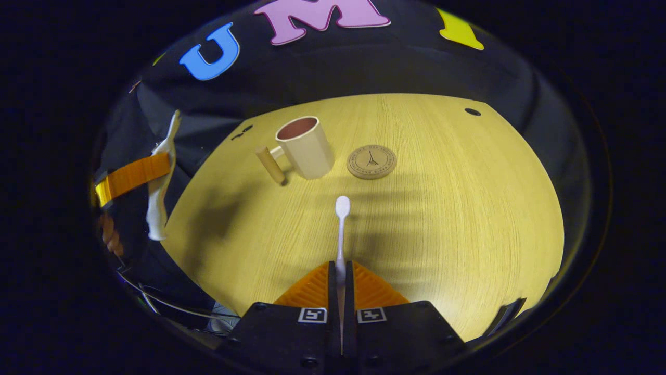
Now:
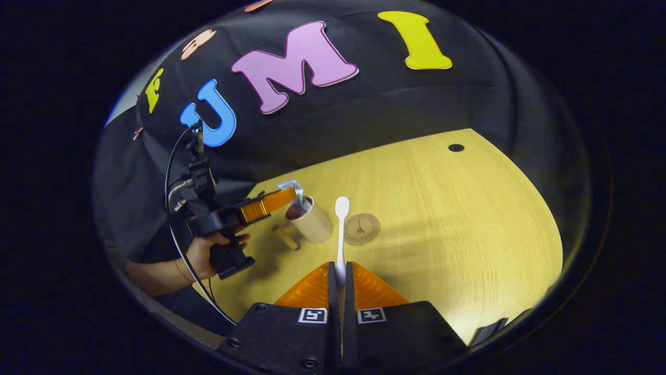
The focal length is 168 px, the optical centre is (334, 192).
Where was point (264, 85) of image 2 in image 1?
[283, 22]
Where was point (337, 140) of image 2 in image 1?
[347, 79]
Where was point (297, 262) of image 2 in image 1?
[284, 202]
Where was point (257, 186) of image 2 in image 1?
[246, 122]
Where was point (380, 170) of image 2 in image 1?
[392, 113]
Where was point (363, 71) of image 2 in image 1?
[394, 25]
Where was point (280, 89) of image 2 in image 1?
[300, 25]
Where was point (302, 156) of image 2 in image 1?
[303, 91]
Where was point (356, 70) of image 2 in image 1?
[387, 22]
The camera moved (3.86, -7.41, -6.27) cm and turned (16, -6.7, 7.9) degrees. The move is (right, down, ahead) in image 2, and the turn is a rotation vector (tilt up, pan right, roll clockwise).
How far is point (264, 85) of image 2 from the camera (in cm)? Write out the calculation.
Match in image 1: (283, 22)
Lens distortion: too large to triangulate
Depth ≈ 40.9 cm
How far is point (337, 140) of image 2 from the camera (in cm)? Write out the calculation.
Match in image 1: (347, 79)
Lens distortion: too large to triangulate
Depth ≈ 59.0 cm
